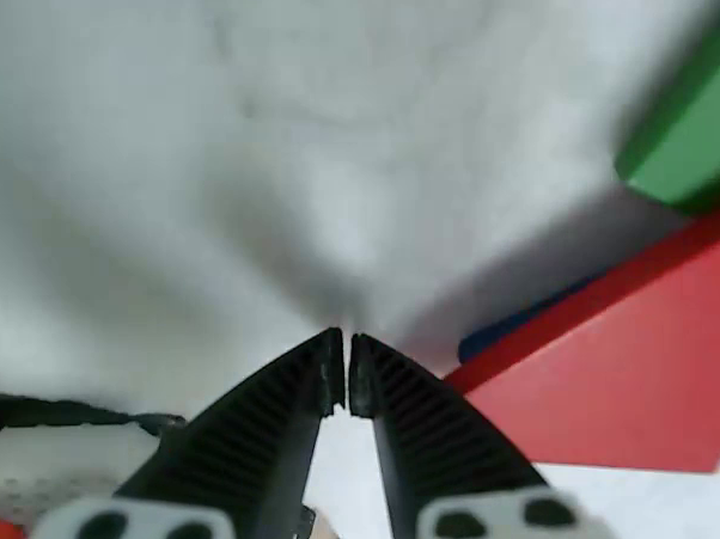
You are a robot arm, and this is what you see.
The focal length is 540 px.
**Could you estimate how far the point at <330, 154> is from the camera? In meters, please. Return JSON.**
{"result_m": 0.116}

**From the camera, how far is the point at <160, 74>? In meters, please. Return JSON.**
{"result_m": 0.110}

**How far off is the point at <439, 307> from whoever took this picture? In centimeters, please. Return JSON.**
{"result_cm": 13.8}

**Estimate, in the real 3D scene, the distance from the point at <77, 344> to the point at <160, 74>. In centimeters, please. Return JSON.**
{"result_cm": 8.7}

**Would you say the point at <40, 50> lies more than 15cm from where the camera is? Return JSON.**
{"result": false}

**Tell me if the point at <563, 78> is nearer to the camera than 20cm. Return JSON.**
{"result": true}

